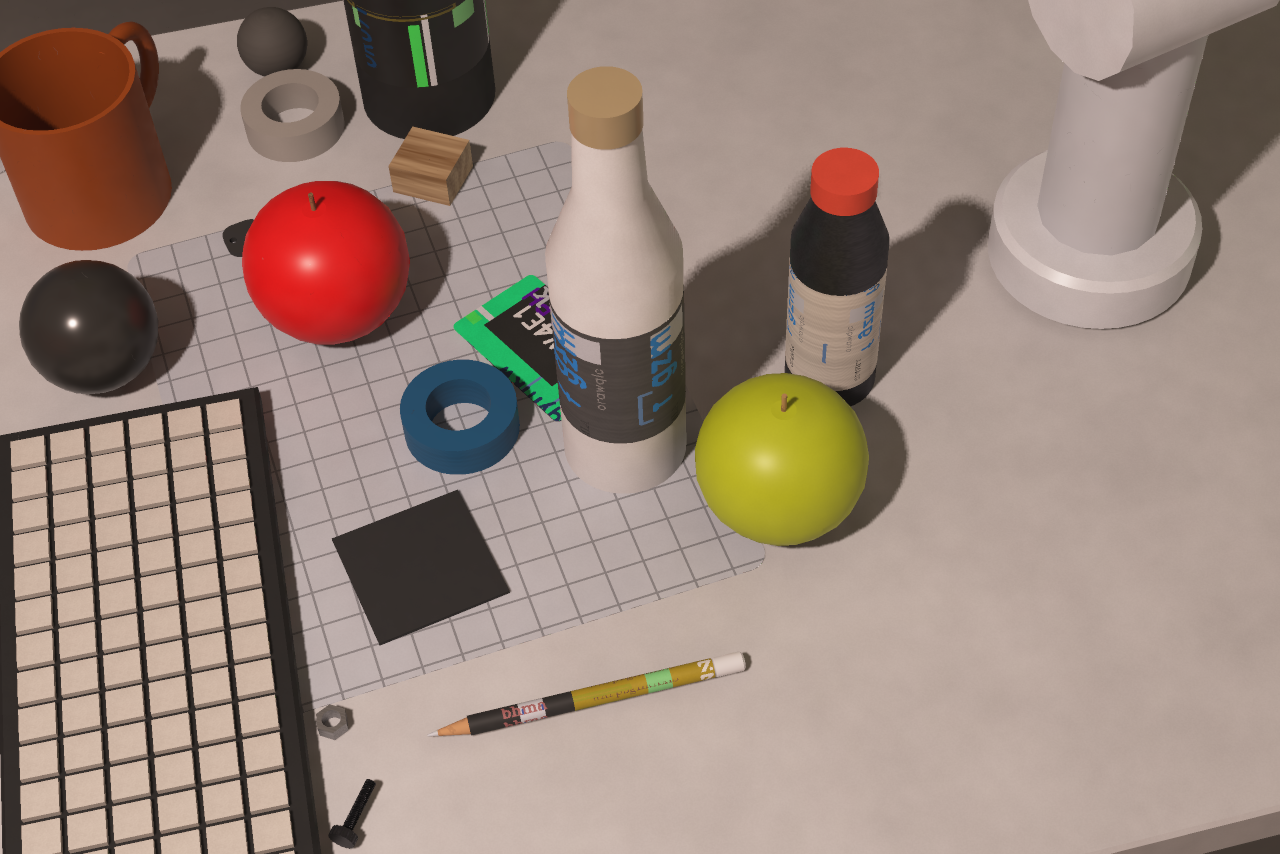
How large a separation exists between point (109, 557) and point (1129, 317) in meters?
0.513

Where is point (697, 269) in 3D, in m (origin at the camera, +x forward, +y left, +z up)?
(1.017, -0.030, 0.083)

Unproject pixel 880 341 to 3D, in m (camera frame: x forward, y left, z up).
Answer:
(0.983, -0.123, 0.044)

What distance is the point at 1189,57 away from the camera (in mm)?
872

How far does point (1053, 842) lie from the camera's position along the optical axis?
812 mm

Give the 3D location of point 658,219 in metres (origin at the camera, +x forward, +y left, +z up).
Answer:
(0.813, -0.008, 0.087)

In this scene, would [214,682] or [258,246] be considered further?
[258,246]

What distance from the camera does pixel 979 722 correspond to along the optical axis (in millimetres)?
848

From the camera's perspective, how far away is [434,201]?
3.449 ft

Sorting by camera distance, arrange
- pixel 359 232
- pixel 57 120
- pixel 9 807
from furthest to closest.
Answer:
pixel 57 120 > pixel 359 232 > pixel 9 807

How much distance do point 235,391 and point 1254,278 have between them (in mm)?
525

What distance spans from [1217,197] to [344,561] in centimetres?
50.4

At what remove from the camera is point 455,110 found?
1070 millimetres

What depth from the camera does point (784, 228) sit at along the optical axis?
103.3cm

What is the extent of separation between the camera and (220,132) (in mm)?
1091

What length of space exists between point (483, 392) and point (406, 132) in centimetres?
20.2

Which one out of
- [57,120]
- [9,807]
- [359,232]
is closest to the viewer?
[9,807]

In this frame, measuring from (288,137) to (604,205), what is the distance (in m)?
0.329

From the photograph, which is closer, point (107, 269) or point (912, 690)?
point (912, 690)

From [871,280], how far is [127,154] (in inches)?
15.69

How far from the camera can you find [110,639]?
2.844 feet

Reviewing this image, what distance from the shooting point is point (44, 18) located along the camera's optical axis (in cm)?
227.3
